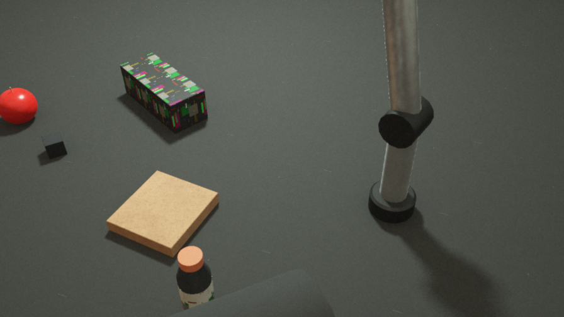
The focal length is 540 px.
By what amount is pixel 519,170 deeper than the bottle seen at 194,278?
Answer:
284mm
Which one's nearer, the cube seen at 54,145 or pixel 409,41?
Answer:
pixel 409,41
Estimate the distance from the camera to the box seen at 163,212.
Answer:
842mm
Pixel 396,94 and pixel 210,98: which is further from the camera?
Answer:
pixel 210,98
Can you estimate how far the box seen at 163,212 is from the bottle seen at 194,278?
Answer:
209mm
